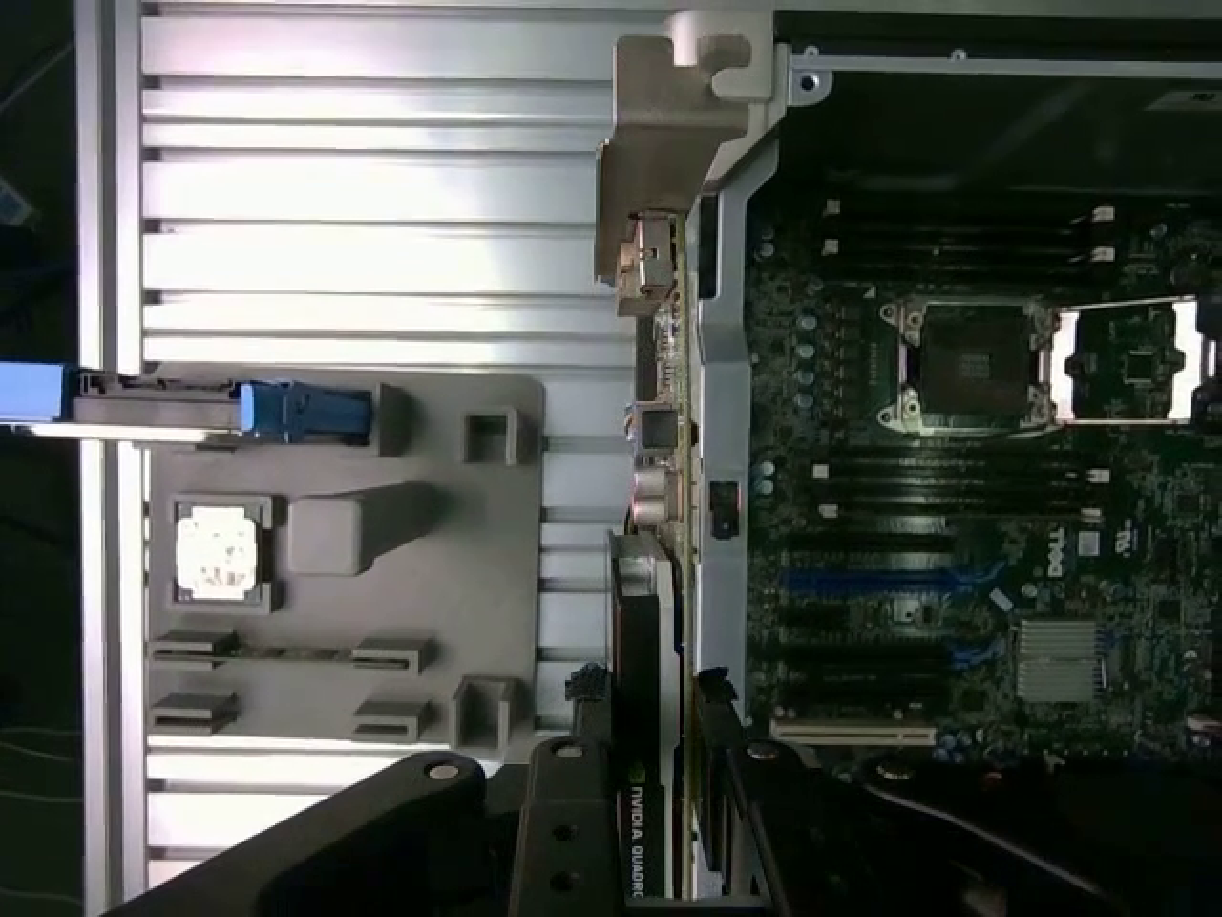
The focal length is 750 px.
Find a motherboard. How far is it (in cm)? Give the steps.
Location: (986, 514)
Opposite edges: (983, 197), (983, 757)
Size in pixels = 757 - 197 = 560 px
Real size ≈ 30.4 cm
Distance from the camera = focal length * real size / size in pixels = 750 * 30.4 / 560 = 40.7 cm
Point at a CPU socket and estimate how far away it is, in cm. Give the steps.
Location: (974, 352)
Opposite edges: (896, 365), (1049, 365)
Size in pixels = 1049 - 896 = 153 px
Real size ≈ 8.2 cm
Distance from the camera = focal length * real size / size in pixels = 750 * 8.2 / 153 = 40.2 cm
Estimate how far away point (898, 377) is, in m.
0.401
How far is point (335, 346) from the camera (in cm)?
42.3
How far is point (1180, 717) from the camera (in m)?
0.410
